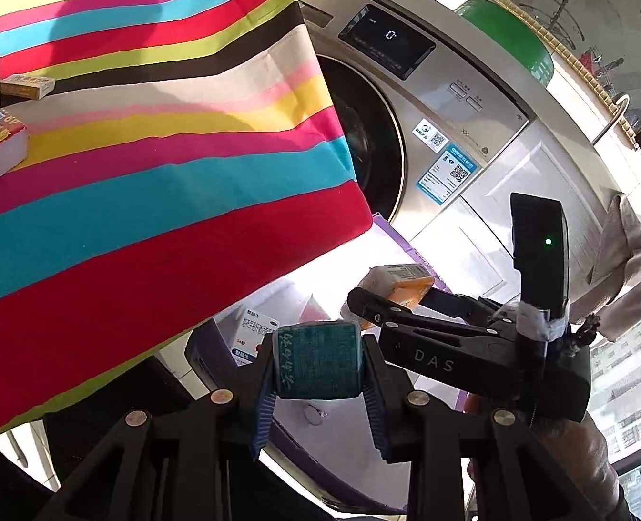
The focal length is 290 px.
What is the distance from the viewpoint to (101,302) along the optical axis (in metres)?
0.12

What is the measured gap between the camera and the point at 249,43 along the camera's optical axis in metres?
0.32

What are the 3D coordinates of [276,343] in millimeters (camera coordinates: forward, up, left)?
(101, -29, 16)

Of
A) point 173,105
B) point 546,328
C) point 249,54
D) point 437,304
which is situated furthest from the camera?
point 249,54

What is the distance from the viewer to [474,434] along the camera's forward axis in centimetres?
6.1

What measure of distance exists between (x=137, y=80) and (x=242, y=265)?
0.917ft

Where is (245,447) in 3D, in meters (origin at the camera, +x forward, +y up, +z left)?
(0.062, -0.048, 0.019)

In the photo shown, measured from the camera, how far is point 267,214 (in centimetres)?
22.9

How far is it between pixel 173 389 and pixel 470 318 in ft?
0.83

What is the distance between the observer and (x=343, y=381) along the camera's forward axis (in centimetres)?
9.7

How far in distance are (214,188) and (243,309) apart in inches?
5.12

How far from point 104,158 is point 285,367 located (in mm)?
207

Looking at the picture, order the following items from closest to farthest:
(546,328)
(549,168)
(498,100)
(546,328) < (498,100) < (549,168)

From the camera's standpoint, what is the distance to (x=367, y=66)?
1.465 feet

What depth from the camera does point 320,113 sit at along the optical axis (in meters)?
0.33

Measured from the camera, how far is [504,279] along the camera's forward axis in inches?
22.38

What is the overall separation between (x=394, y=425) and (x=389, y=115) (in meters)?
0.49

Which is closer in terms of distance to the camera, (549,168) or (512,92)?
(512,92)

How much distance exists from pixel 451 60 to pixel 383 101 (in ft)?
0.49

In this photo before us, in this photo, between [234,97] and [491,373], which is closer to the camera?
[491,373]

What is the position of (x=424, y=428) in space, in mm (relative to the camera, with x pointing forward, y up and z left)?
(61, -42, -26)

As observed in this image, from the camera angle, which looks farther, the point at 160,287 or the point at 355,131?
the point at 355,131

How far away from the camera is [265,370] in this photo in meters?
0.09
